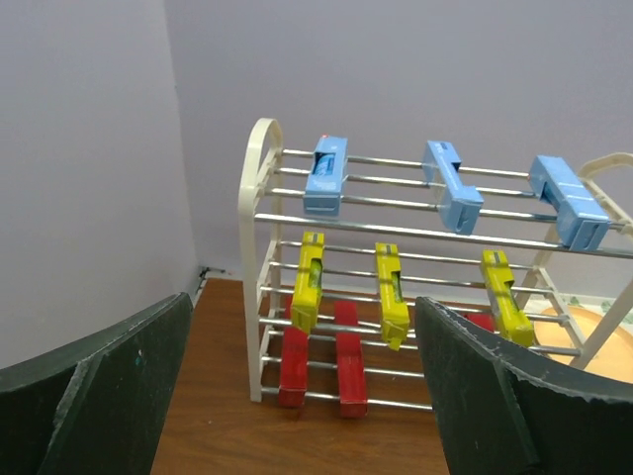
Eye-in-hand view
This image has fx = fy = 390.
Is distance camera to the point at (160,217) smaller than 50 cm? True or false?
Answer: False
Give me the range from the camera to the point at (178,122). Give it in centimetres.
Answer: 68.4 cm
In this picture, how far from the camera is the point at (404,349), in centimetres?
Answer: 71.9 cm
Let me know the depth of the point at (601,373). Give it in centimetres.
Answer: 68.9 cm
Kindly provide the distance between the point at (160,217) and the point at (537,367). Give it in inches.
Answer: 26.1 in
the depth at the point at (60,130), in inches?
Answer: 15.5 in
